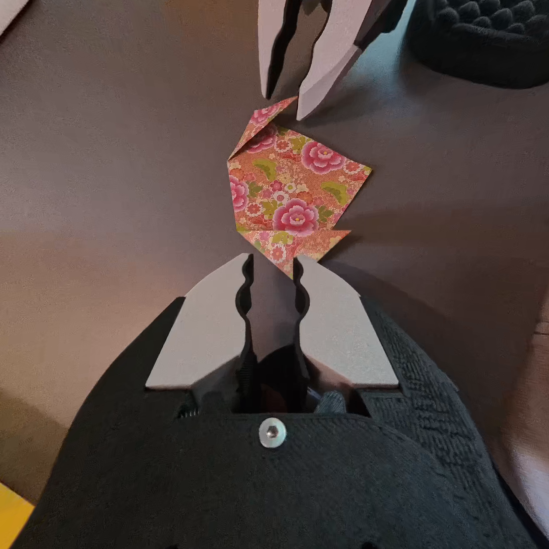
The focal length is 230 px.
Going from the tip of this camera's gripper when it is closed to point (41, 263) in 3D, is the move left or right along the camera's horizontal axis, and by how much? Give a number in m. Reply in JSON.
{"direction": "left", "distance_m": 0.189}

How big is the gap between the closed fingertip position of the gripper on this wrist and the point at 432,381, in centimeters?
10.0

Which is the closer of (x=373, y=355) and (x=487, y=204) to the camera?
(x=373, y=355)

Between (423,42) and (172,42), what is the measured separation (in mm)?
224

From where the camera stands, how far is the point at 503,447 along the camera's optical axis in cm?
13.5

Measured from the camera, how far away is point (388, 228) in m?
0.17

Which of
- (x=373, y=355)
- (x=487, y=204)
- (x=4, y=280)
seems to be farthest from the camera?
(x=4, y=280)

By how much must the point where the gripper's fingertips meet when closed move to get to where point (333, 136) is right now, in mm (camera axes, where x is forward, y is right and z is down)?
(42, 48, -101)

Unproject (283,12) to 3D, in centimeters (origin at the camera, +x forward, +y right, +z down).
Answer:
(14.5, 0.6, -16.5)

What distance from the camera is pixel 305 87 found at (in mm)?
160

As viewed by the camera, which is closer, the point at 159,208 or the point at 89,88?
the point at 159,208

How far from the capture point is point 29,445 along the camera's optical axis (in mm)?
159

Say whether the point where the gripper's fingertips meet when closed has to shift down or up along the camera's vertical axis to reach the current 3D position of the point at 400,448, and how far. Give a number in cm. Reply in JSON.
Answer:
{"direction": "down", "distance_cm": 4.5}

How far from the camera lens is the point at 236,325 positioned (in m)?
0.08

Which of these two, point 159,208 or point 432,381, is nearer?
point 432,381

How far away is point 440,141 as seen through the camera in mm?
176

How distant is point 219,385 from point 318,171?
0.17m

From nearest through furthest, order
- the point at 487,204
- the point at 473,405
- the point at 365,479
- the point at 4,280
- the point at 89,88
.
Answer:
the point at 365,479
the point at 473,405
the point at 487,204
the point at 4,280
the point at 89,88

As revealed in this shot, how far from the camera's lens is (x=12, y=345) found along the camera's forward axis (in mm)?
175

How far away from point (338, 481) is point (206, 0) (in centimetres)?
37.2

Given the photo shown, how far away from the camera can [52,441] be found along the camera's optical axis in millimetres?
158

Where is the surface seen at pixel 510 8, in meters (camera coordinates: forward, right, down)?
(0.170, 0.174, -0.196)

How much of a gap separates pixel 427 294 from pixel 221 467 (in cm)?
15.9

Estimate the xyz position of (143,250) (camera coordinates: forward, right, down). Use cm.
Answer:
(18.2, -10.3, -1.9)

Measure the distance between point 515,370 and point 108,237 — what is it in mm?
299

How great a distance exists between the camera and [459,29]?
170 millimetres

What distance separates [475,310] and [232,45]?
0.30 metres
